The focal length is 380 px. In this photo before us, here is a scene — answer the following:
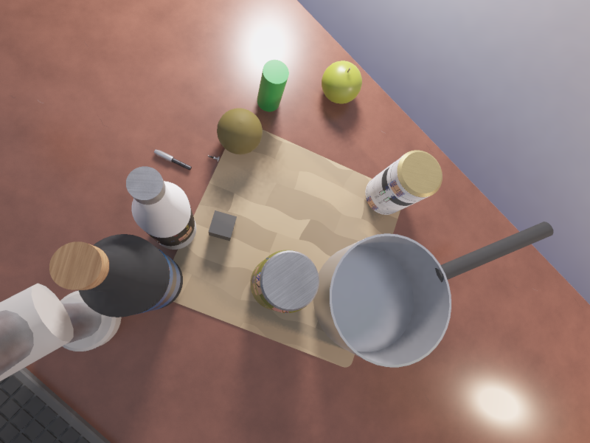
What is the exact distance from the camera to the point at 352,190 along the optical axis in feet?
2.001

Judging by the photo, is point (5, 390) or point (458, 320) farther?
point (458, 320)

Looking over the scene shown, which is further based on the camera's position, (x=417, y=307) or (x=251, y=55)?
(x=251, y=55)

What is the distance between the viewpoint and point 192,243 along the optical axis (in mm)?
545

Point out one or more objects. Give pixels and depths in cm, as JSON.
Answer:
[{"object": "can", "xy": [404, 182], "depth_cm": 49.4}, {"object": "bottle", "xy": [118, 275], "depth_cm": 27.9}, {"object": "cylinder", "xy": [272, 85], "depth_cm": 53.3}, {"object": "plug", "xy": [171, 159], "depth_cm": 55.4}]

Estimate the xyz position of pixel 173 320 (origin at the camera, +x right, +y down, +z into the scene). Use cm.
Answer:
(-16.9, 13.7, 52.2)

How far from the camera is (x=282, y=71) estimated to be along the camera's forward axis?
0.534 metres

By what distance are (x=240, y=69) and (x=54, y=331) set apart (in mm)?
470

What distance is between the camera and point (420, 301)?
0.570 meters

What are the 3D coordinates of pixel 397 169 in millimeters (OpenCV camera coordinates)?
(137, -69, 499)

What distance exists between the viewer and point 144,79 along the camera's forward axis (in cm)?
57.8

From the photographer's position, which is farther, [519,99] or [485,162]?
[485,162]

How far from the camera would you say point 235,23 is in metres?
0.627

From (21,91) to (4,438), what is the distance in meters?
0.456

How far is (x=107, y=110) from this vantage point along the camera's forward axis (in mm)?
558

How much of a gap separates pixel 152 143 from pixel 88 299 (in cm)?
30.7

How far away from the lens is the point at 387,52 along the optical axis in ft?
2.904

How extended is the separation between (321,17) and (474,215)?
647 millimetres
